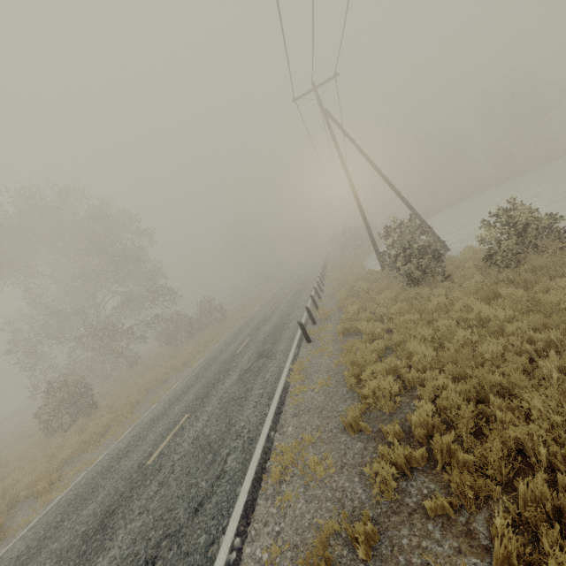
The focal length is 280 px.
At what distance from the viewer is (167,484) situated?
643 cm

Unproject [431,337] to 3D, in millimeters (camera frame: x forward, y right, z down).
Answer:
(7793, 4079, 1498)

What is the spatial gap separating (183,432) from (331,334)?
249 inches

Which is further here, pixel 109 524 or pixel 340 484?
pixel 109 524

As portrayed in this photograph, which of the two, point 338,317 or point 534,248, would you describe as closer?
point 534,248

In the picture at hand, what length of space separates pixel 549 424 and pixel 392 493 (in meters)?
2.44

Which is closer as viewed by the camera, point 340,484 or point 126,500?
point 340,484

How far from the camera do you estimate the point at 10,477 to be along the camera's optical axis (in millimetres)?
11953

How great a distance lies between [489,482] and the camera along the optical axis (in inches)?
139

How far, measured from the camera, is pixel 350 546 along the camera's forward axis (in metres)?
3.68

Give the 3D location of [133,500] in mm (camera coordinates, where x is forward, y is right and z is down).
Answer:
(6438, -3410, 4939)

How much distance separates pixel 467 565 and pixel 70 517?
874cm

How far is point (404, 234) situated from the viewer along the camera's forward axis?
46.0 feet

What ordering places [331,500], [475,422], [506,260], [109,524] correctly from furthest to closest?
[506,260] > [109,524] > [475,422] > [331,500]

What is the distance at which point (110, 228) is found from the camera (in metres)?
26.5

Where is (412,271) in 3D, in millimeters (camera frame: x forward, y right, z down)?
(11164, 5111, -436)

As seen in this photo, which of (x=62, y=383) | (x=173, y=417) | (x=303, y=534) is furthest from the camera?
(x=62, y=383)

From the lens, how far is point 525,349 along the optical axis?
5648 mm

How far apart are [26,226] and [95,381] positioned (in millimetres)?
17481

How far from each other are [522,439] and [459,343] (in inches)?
121

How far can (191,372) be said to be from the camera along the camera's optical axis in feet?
52.2
